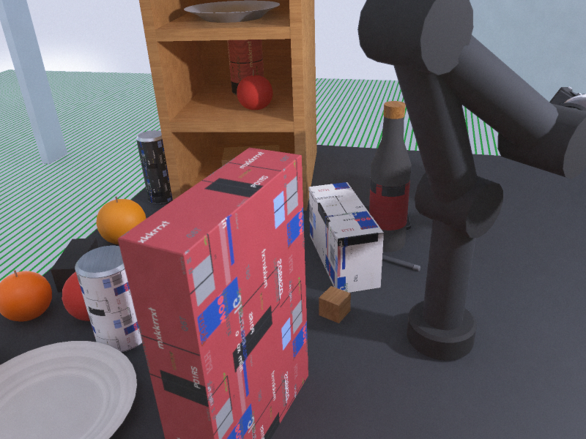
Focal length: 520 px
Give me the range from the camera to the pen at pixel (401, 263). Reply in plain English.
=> The distance between the lens and the pen at pixel (401, 263) is 78.0 centimetres.
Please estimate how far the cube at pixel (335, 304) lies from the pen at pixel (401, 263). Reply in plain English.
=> In the real scene, the cube at pixel (335, 304) and the pen at pixel (401, 263) are separated by 16.5 centimetres, point to point.
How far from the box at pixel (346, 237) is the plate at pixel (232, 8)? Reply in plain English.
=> The straight-line distance between the plate at pixel (232, 8) and the box at pixel (346, 237) is 51.9 centimetres.
